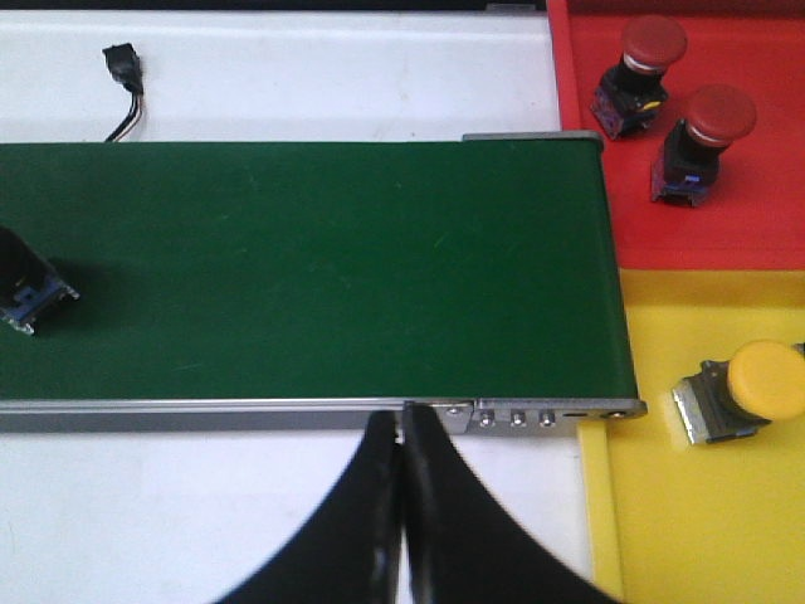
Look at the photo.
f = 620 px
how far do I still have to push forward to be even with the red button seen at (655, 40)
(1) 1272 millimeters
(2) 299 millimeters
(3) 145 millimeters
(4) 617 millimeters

(2) 299 millimeters

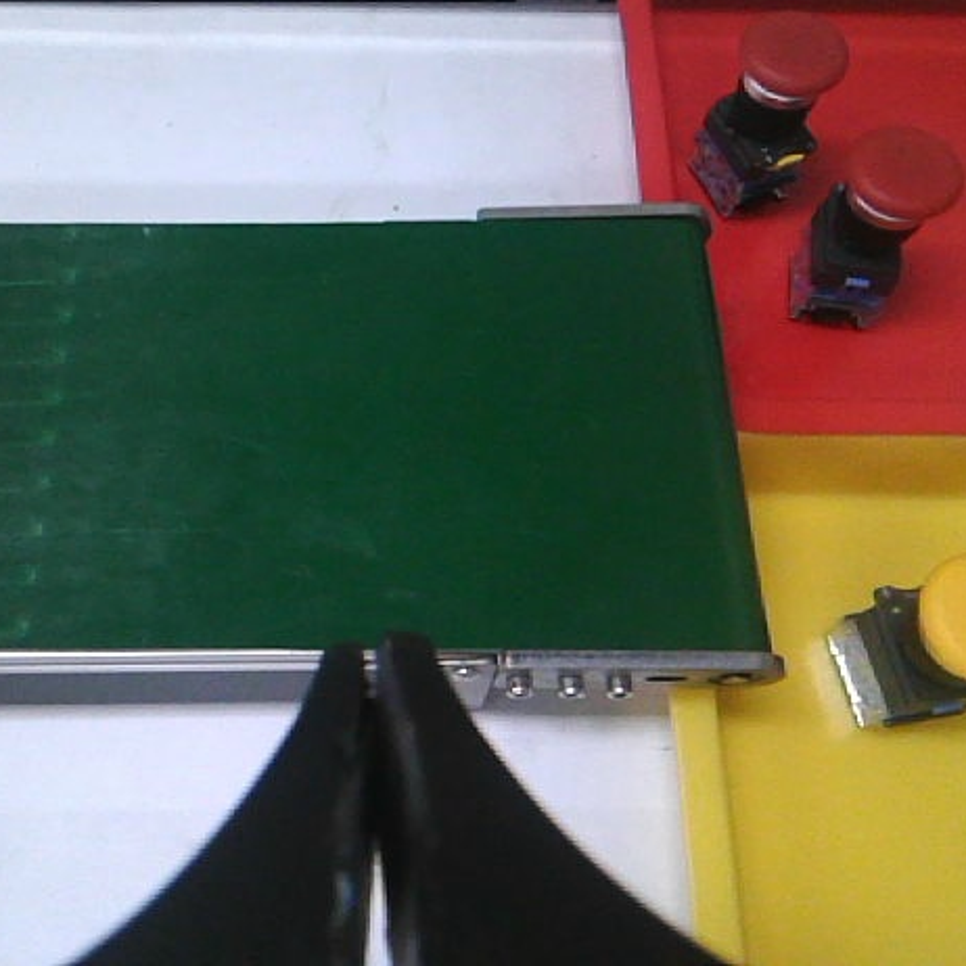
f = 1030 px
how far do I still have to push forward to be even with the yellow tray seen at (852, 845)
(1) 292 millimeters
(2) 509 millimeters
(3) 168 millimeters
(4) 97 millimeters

(3) 168 millimeters

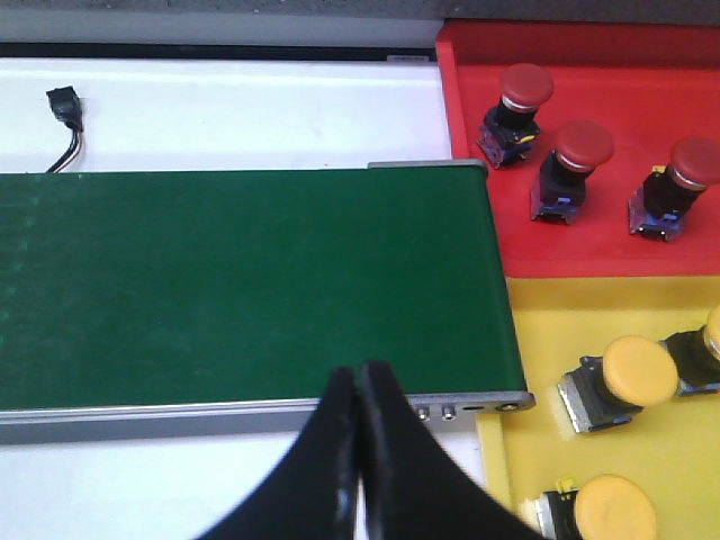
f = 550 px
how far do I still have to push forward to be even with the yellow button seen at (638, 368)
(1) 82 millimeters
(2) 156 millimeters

(2) 156 millimeters

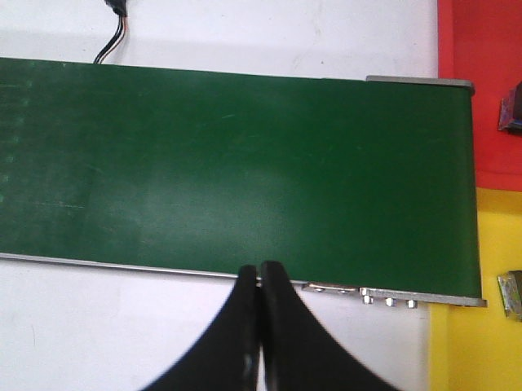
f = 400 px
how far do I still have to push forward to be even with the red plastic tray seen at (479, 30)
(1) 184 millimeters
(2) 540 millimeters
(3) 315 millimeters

(3) 315 millimeters

